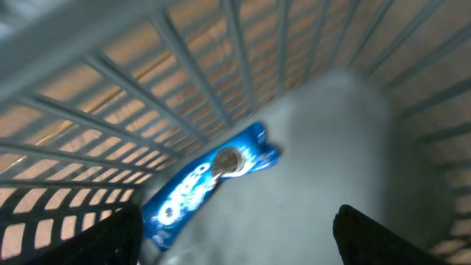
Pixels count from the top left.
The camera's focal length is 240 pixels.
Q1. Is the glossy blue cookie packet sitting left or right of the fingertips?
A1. Left.

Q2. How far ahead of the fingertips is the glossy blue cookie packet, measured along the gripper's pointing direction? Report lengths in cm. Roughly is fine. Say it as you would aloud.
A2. Fourteen centimetres.

